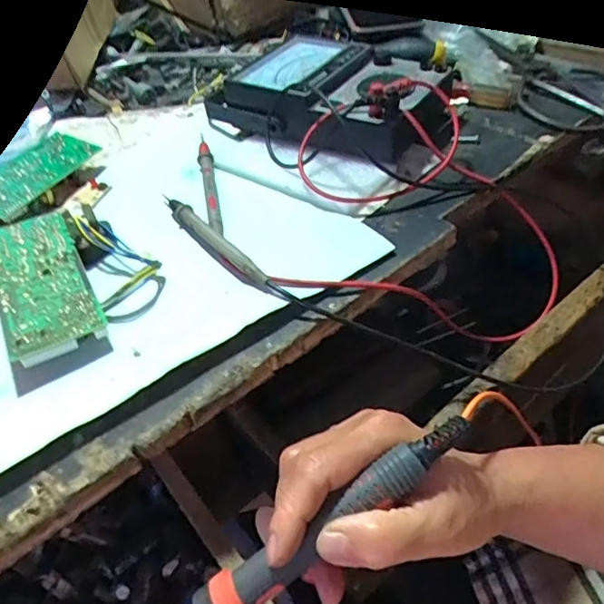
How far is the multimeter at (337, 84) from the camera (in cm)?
43.9
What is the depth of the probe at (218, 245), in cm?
36.3
